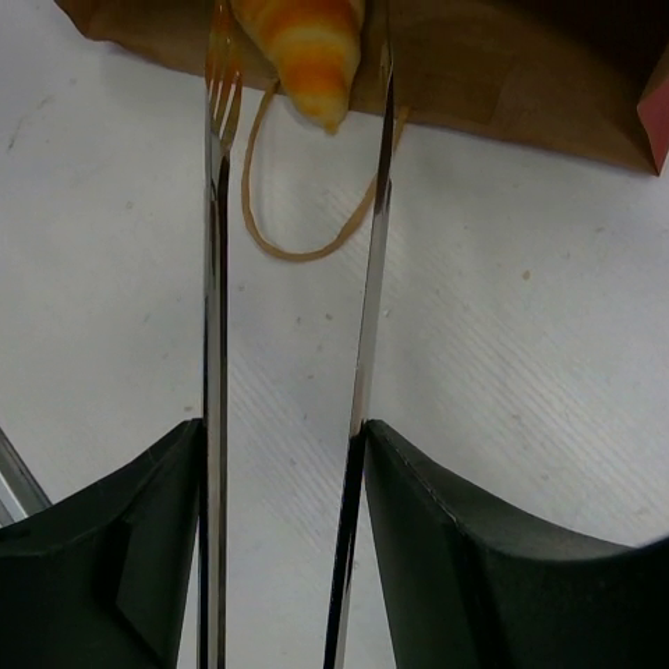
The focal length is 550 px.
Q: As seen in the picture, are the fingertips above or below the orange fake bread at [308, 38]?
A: Below
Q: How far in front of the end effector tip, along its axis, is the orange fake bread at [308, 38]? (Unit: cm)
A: ~20 cm
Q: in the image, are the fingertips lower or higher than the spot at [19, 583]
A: Higher
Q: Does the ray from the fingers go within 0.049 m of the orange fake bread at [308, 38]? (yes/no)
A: Yes
